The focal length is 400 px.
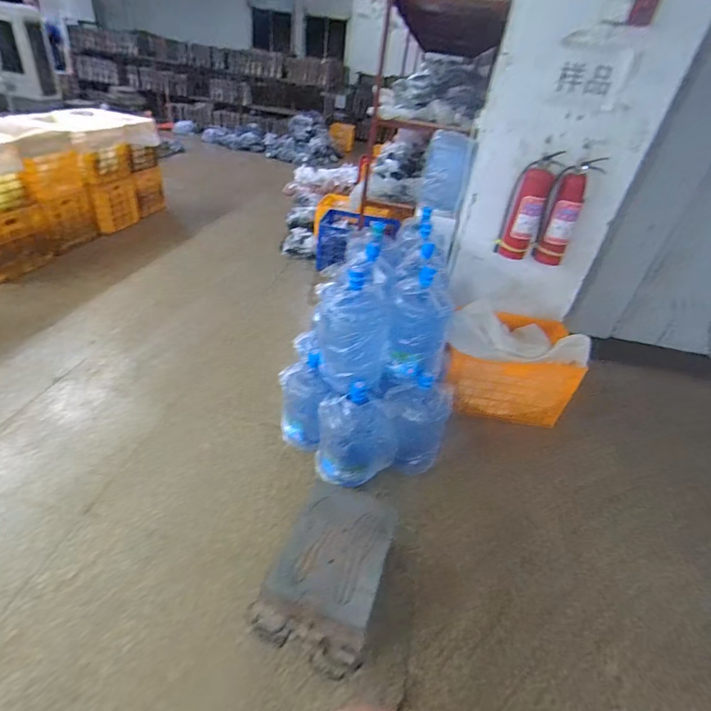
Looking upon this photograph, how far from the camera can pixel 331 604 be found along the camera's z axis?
3.424ft

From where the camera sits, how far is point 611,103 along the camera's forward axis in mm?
1810

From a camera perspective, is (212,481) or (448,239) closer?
(212,481)

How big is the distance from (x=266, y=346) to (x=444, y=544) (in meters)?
1.433

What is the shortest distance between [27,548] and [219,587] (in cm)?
68.7

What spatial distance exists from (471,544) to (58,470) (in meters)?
1.697

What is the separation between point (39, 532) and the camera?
141.1cm

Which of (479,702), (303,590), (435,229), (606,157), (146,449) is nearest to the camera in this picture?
(303,590)

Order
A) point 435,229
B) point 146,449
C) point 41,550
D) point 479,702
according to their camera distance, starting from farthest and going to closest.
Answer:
point 435,229, point 146,449, point 41,550, point 479,702

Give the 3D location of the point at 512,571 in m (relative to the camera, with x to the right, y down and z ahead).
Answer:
(0.589, 0.814, 1.491)

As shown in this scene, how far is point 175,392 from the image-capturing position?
2.062 metres

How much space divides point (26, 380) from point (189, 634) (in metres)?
1.621

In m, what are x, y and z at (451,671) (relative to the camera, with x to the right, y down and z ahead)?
(0.298, 0.977, 1.224)

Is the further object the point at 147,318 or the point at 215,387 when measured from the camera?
the point at 147,318

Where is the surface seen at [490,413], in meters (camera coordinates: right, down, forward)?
(0.765, 0.330, 2.249)

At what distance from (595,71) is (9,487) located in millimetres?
2977

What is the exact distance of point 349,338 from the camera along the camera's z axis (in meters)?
1.448

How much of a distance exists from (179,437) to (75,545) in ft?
1.819

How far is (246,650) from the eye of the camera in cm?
118.4

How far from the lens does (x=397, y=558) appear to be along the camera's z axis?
1.416m

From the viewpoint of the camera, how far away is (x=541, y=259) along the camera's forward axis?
2.168 metres

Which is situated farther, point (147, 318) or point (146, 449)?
point (147, 318)

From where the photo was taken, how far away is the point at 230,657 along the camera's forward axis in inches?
46.52
